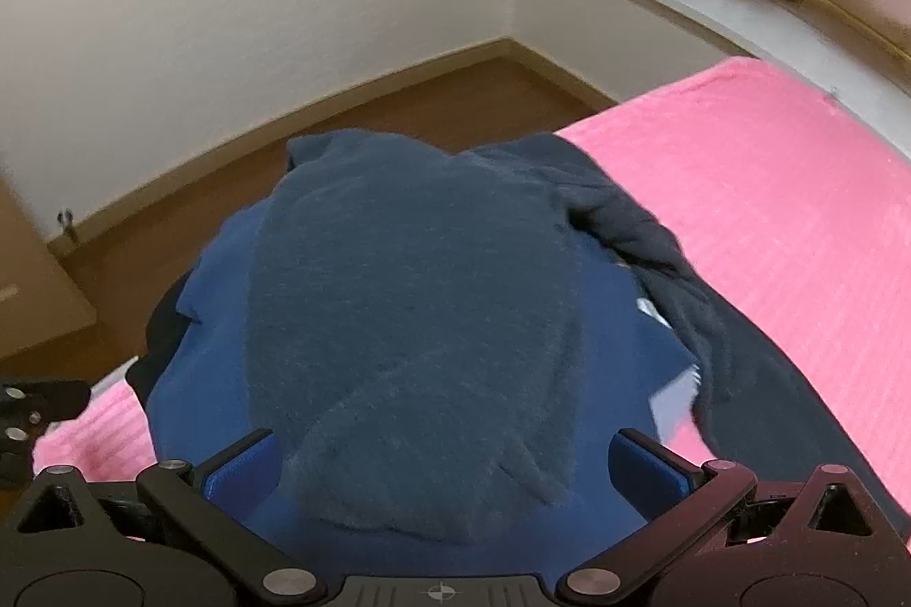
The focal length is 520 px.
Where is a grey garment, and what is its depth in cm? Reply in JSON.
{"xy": [413, 359], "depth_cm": 25.8}
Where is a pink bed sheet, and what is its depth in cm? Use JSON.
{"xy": [786, 202], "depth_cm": 56.6}
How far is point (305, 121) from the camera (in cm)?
151.0
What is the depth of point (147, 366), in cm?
39.5
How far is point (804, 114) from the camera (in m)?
0.708
